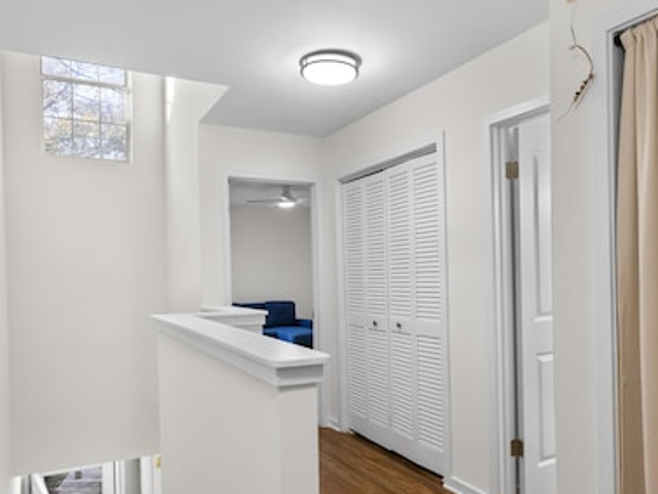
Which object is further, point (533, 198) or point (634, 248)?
point (533, 198)

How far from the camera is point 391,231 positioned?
11.7ft

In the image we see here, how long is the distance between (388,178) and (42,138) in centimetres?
304

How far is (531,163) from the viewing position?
279 centimetres

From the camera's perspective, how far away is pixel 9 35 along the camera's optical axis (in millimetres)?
2351

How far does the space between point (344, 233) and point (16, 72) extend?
315cm

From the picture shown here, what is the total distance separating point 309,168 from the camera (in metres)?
4.26

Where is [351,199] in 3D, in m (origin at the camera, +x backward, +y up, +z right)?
(-4.02, 0.37, 0.18)

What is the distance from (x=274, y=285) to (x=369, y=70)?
4.47 metres

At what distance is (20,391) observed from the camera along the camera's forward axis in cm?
405

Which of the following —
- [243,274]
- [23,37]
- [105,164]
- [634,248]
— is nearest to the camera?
[634,248]

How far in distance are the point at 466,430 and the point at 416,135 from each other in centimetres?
186

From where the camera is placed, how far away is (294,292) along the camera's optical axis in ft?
23.4

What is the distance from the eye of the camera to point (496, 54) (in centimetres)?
268

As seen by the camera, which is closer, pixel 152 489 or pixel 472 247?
pixel 472 247

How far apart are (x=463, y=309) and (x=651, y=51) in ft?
5.50

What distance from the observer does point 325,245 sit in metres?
4.25

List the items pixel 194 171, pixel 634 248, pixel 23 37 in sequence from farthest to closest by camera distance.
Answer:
pixel 194 171 → pixel 23 37 → pixel 634 248

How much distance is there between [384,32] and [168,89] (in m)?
2.91

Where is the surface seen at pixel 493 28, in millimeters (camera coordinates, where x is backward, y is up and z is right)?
(-2471, 1045, 786)

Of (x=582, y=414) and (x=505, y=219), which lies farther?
(x=505, y=219)

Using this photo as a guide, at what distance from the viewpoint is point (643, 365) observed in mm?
1476

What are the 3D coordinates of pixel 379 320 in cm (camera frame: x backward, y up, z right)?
(-369, -56, 38)
